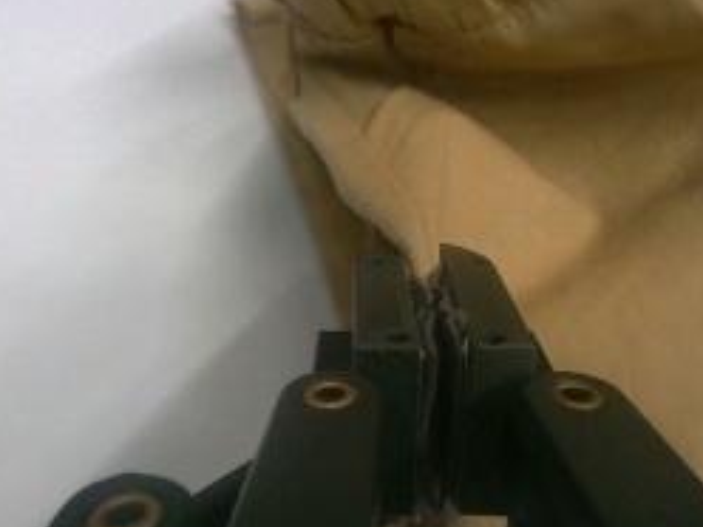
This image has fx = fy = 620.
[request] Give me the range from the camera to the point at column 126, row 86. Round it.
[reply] 7 inches
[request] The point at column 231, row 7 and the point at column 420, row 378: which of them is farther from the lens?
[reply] the point at column 231, row 7
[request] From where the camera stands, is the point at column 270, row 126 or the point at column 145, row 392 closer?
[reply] the point at column 145, row 392
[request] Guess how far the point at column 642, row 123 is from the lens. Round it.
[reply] 7 inches
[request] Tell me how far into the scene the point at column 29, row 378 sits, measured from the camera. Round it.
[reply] 5 inches
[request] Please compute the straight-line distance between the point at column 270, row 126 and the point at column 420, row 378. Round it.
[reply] 4 inches
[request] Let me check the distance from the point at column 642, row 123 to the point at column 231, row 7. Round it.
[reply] 5 inches
